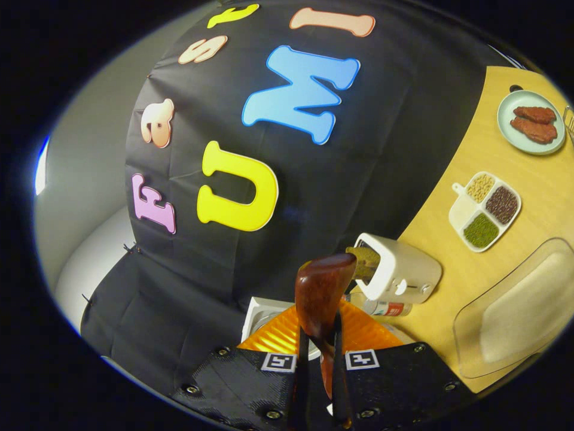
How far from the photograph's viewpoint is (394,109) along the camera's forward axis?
385 millimetres

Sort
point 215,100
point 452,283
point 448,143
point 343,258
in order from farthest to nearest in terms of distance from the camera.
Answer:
1. point 215,100
2. point 448,143
3. point 452,283
4. point 343,258

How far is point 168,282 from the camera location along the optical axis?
90.4cm

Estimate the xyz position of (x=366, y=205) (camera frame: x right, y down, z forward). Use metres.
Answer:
(0.242, -0.036, 0.554)

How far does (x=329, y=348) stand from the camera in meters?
0.090

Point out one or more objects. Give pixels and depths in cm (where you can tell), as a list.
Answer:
- white toaster (403, 272): 29.9 cm
- small bottle (388, 308): 35.2 cm
- divided grain tray (484, 209)
- spoon (323, 287): 8.1 cm
- wooden table (544, 191)

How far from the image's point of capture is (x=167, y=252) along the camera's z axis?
2.876 feet

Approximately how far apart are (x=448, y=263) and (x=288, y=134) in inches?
22.14

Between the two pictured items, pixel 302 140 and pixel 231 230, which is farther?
pixel 231 230

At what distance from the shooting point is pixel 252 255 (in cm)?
74.6

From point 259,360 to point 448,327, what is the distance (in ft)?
1.402

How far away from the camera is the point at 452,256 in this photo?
0.303m

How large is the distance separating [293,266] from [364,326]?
2.164 feet

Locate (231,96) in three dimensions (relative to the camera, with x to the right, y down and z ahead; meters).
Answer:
(-0.185, -0.405, 0.461)

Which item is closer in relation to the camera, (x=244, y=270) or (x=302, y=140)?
(x=302, y=140)

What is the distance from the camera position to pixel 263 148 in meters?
0.535

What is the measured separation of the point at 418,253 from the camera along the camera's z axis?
33.5 centimetres

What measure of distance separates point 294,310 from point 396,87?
0.591 m
